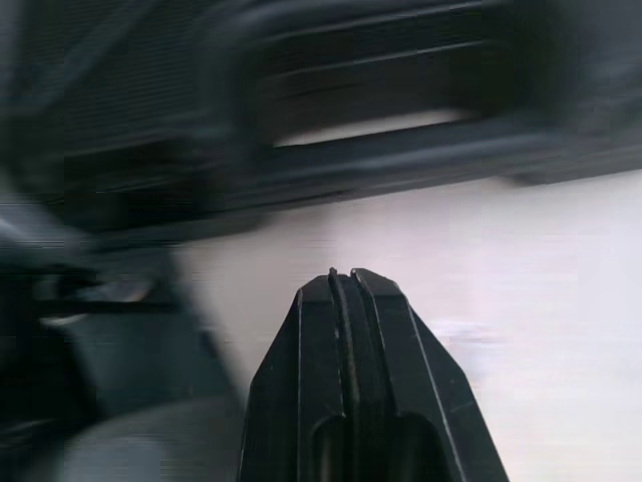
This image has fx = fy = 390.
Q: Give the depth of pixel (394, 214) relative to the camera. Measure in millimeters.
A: 142
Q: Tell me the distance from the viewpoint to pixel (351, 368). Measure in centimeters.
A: 6.2
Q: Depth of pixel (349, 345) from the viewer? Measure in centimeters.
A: 6.5
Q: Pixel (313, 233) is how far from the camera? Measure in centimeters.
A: 14.3
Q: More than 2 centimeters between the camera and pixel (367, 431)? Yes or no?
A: Yes
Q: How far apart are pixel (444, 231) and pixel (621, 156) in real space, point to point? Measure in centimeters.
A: 5.9
